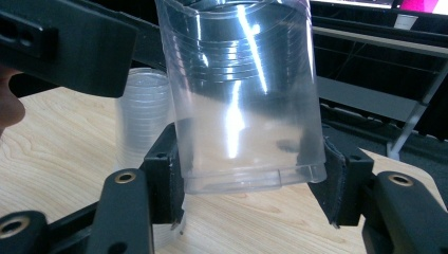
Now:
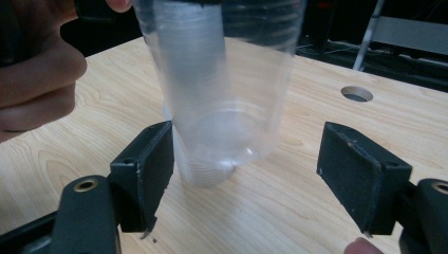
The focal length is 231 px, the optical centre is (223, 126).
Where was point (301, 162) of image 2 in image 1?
[246, 215]
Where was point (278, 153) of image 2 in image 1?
[225, 207]
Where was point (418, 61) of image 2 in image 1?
[334, 110]
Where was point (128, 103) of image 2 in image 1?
[67, 155]
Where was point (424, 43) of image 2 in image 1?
[336, 97]
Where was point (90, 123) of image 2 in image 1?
[17, 180]
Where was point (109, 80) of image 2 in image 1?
[44, 128]
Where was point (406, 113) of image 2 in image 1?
hidden
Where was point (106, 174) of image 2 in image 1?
hidden
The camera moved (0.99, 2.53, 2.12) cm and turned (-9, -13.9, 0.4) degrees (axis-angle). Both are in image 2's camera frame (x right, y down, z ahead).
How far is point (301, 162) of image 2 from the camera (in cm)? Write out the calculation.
In image 1: (246, 215)
Lens distortion: small
Corrected for the turn = (246, 215) rotated by (9, 13.9, -0.4) degrees = (303, 179)
Shift in y = 179 - 162 = 17 px
Pixels from centre = 179 - 126 = 53 px
Depth = (focal length * move down - pixels from centre * move ahead) / shift = (231 * 2.53 - 53 * 2.12) / 17 = (584.43 - 112.36) / 17 = 472.07 / 17 = 27.8 cm
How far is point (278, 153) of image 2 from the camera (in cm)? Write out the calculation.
In image 1: (225, 207)
Lens distortion: small
Corrected for the turn = (225, 207) rotated by (9, 13.9, -0.4) degrees = (282, 170)
Shift in y = 170 - 153 = 17 px
Pixels from centre = 170 - 126 = 44 px
Depth = (focal length * move down - pixels from centre * move ahead) / shift = (231 * 2.53 - 44 * 2.12) / 17 = (584.43 - 93.28) / 17 = 491.15 / 17 = 28.9 cm
